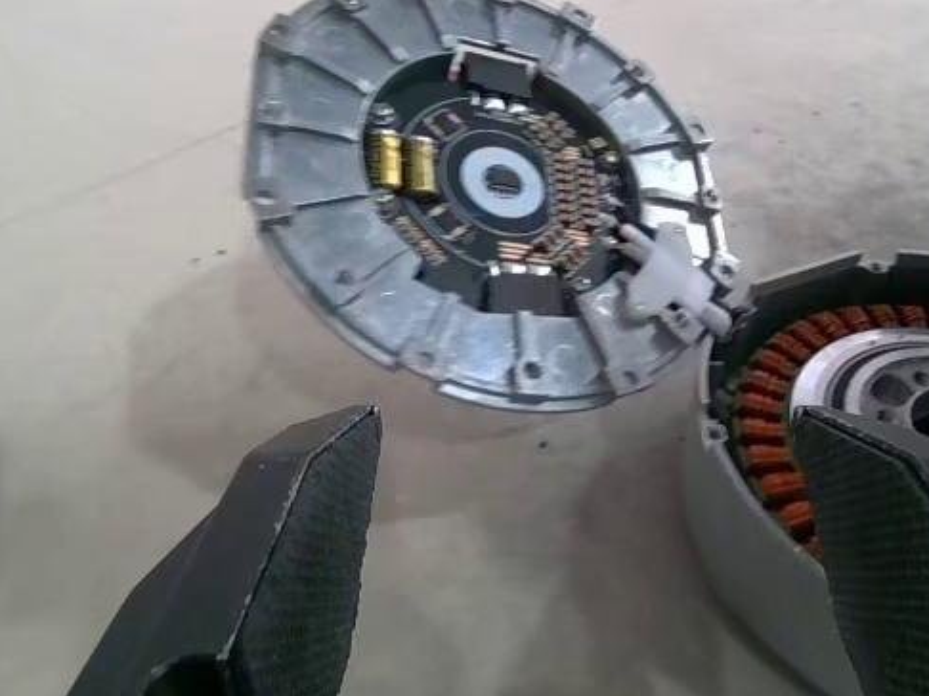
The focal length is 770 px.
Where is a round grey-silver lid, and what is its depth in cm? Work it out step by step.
Location: (452, 146)
Opposite edges: (301, 9), (663, 371)
Size in the image = √((663 − 301)² + (371 − 9)²) = 512 px
True size ≈ 8.5 cm
Depth = focal length × true size / size in the image = 770 × 8.5 / 512 = 12.8 cm
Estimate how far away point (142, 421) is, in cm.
15.6
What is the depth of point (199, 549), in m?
0.07
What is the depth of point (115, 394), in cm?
16.1
